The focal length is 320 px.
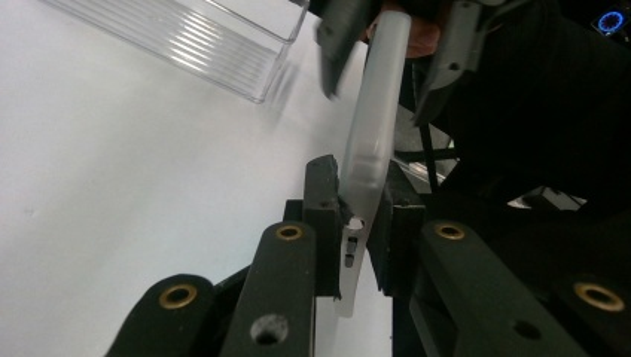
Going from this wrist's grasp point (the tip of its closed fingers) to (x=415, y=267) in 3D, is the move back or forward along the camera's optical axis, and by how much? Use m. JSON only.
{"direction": "back", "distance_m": 0.030}

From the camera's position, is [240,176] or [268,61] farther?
[268,61]

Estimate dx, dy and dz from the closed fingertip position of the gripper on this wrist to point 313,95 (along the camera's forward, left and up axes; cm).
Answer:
(24.8, 1.3, 9.4)

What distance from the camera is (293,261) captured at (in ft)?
0.213

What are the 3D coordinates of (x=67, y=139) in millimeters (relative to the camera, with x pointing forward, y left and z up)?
(214, 166, 27)

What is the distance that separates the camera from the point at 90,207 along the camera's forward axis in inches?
7.78

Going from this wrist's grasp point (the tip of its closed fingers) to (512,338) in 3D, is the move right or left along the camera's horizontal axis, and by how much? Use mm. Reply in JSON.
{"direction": "right", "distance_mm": 19}

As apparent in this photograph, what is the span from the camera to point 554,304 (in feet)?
0.194

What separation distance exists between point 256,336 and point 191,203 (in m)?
0.197

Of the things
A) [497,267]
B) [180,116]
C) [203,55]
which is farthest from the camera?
[203,55]

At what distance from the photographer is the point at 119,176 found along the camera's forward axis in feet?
0.709

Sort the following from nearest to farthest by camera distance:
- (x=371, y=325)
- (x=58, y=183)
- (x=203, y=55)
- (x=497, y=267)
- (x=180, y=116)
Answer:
(x=497, y=267), (x=58, y=183), (x=371, y=325), (x=180, y=116), (x=203, y=55)

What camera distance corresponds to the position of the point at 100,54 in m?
0.262

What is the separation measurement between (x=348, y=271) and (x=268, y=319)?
59 millimetres

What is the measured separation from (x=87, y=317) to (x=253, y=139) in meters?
0.174

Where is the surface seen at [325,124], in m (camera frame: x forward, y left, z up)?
(0.343, -0.010, 0.058)

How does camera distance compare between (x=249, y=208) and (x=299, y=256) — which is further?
(x=249, y=208)

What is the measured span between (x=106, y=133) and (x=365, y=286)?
0.224 metres

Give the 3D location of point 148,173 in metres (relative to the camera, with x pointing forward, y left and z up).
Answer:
(0.226, 0.118, 0.004)

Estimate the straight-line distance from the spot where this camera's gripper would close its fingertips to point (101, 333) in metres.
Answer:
0.156

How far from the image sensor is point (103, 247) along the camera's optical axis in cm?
18.9

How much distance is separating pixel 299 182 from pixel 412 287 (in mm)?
207

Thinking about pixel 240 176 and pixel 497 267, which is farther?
pixel 240 176

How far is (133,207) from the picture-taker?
0.209 meters

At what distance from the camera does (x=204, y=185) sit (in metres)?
0.241

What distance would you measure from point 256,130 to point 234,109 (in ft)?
0.093

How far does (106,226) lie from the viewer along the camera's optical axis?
19.6cm
